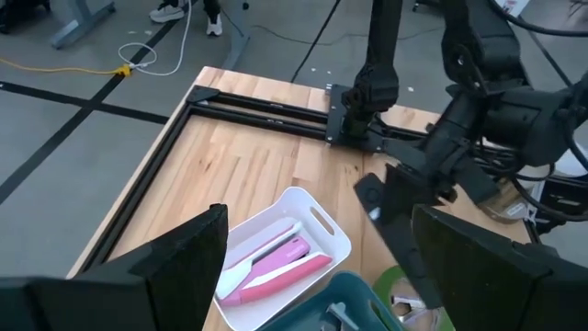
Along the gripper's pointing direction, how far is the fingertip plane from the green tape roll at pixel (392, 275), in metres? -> 0.285 metres from the fingertips.
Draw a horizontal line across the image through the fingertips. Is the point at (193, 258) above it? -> Nope.
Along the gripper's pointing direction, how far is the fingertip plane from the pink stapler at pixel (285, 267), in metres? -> 0.268 metres from the fingertips.
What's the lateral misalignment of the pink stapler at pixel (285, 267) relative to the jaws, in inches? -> 1.1 inches left, approximately.
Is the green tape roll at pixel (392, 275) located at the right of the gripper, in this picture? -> yep
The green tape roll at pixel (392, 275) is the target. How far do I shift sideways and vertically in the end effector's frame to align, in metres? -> The gripper should go 0.140 metres right and 0.262 metres down.
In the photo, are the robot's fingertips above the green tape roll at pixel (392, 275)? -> Yep.
